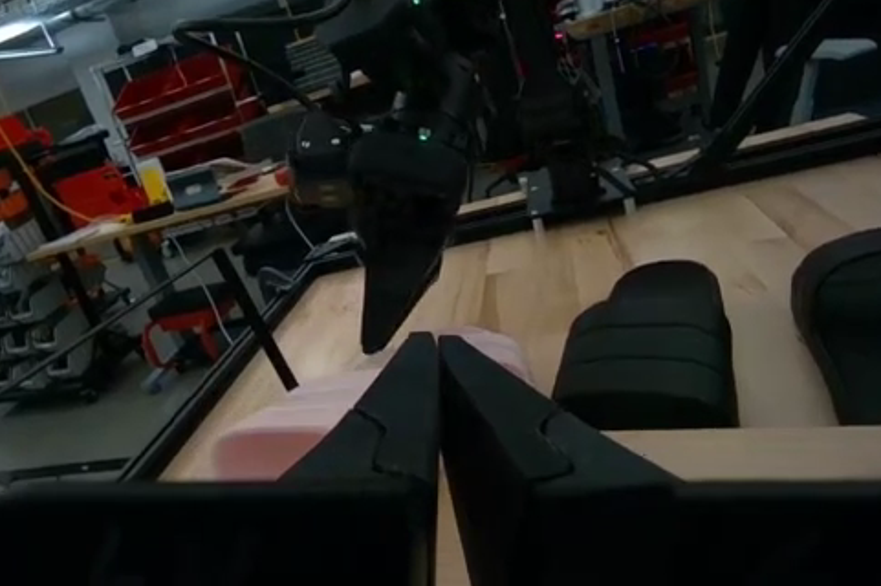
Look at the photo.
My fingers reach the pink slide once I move 6.7 cm left, 12.4 cm down and 14.3 cm forward.
